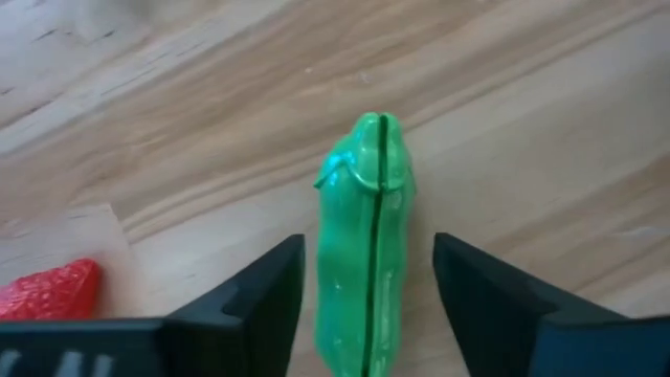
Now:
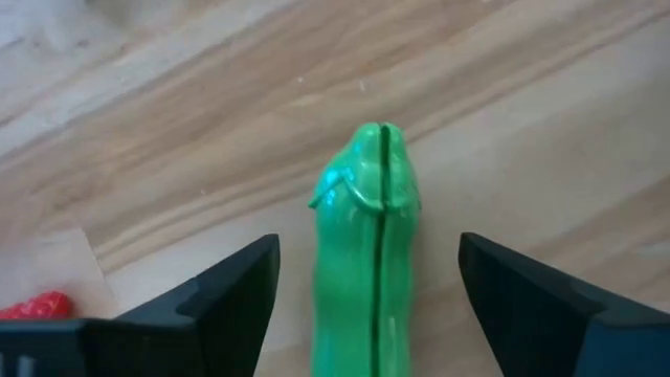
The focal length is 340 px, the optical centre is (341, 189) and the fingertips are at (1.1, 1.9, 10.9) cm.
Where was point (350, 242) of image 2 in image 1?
[350, 219]
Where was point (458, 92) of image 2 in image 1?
[454, 84]
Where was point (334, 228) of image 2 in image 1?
[336, 206]
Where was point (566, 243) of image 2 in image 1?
[548, 226]
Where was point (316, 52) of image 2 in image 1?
[323, 46]
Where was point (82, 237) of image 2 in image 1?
[110, 211]
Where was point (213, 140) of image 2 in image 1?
[228, 125]
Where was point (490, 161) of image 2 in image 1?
[484, 148]
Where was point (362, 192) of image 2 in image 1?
[361, 174]
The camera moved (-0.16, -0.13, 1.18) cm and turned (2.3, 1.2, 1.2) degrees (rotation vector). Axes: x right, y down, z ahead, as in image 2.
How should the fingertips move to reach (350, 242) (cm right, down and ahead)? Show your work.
Same point in image 1: (350, 219)
Lens distortion: small
With the camera's turn undone = (350, 219) rotated by (-2.3, -1.2, -1.2) degrees = (344, 233)
Parallax in y = 233 - 242 = -9 px, too small to triangulate
Depth by eye ≈ 9.3 cm
Right of the camera = (x - centre x) * depth / focal length = (350 - 341) * 9.3 / 340 = 0.2 cm
Down from the camera = (y - centre y) * depth / focal length = (242 - 189) * 9.3 / 340 = 1.4 cm
From the fingertips = (right, down, depth) - fingertips = (0.2, 1.4, 9.3) - (1.1, 1.9, 10.9) = (-0.9, -0.5, -1.6) cm
Is that point where the fingertips would close? yes
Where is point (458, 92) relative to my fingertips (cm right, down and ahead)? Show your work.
Same point in image 1: (454, 84)
Lens distortion: small
With the camera's turn undone = (454, 84) rotated by (-2.3, -1.2, -1.2) degrees = (443, 97)
Parallax in x = 443 - 458 = -15 px
Pixels from centre = 443 - 341 = 102 px
Depth = (focal length * move right - pixels from centre * move ahead) / parallax = (340 * (-0.16) - 102 * 1.18) / (-15) = (-54.4 - 120.36) / (-15) = -174.76 / (-15) = 11.7 cm
Right of the camera = (x - centre x) * depth / focal length = (458 - 341) * 11.7 / 340 = 4.0 cm
Down from the camera = (y - centre y) * depth / focal length = (92 - 189) * 11.7 / 340 = -3.3 cm
From the fingertips = (right, down, depth) - fingertips = (4.0, -3.3, 11.7) - (1.1, 1.9, 10.9) = (2.9, -5.2, 0.8) cm
Is that point where the fingertips would close? no
